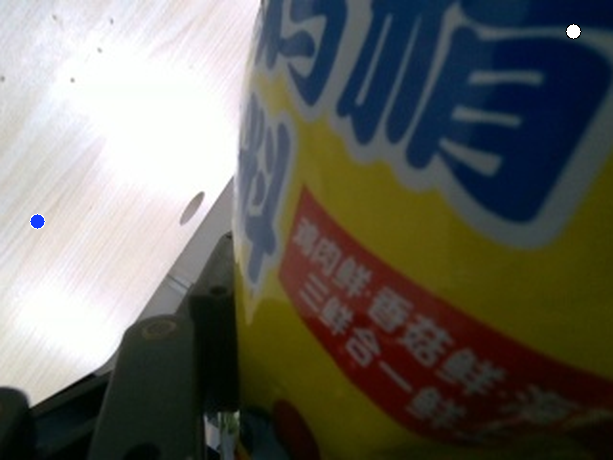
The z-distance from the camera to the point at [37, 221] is 9 in.
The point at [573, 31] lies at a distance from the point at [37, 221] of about 11 in.
